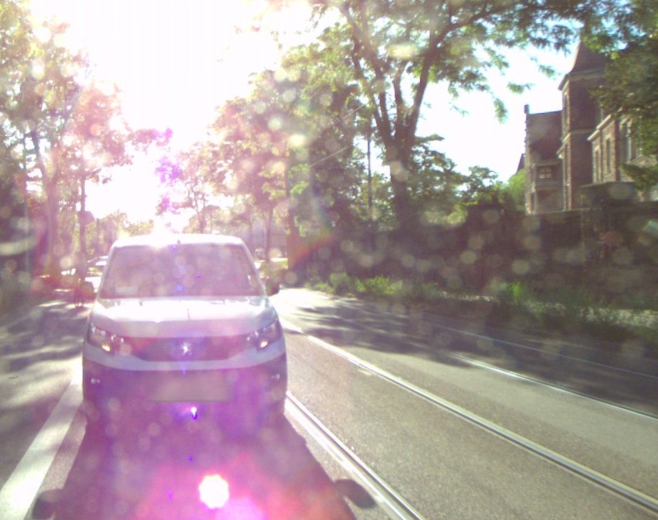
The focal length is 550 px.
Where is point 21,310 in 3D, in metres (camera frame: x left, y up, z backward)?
(9.08, -1.50, -14.66)

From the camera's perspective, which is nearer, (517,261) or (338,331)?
(338,331)

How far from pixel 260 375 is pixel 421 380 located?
3.73 m

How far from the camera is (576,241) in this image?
1570cm

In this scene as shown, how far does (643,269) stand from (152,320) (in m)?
12.2

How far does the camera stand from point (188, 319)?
183 inches

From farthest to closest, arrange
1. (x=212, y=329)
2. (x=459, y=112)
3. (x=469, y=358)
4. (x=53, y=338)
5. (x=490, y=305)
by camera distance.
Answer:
(x=459, y=112) > (x=490, y=305) > (x=53, y=338) > (x=469, y=358) > (x=212, y=329)

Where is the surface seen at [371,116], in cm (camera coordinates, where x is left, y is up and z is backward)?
(-93, 397, -1629)

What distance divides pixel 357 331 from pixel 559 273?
664cm

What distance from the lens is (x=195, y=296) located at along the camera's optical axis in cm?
627

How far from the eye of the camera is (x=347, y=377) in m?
7.66

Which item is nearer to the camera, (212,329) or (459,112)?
(212,329)

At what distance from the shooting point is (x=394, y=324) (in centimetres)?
1362

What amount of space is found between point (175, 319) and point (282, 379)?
1018mm

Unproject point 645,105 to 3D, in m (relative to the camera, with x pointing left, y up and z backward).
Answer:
(-7.36, 3.85, -16.46)

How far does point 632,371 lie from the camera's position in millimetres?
8844

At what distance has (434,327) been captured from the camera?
1300 centimetres

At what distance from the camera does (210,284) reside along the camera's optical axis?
6.49 m

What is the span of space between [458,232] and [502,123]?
12.3ft

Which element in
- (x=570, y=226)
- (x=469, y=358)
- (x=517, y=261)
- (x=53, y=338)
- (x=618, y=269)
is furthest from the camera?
(x=517, y=261)

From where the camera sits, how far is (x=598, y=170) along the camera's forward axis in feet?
193

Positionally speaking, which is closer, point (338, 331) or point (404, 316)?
point (338, 331)

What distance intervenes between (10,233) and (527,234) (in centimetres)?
2410
